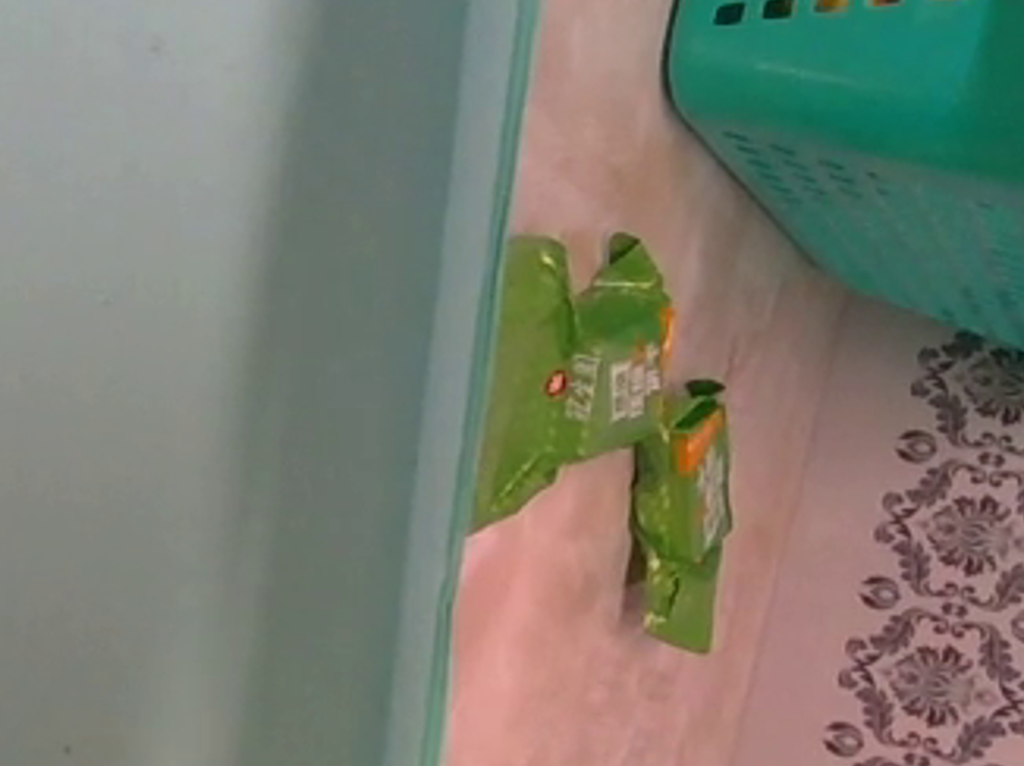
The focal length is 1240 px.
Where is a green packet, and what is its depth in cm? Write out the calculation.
Location: (686, 459)
Endpoints: (681, 393), (681, 645)
Apparent size = 645 - 393 = 252 px
Actual size: about 7.5 cm
Depth = focal length * actual size / apparent size = 1240 * 7.5 / 252 = 36.9 cm
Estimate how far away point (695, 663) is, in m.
0.446
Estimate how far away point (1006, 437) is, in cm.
47.0
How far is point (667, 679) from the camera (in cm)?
42.4
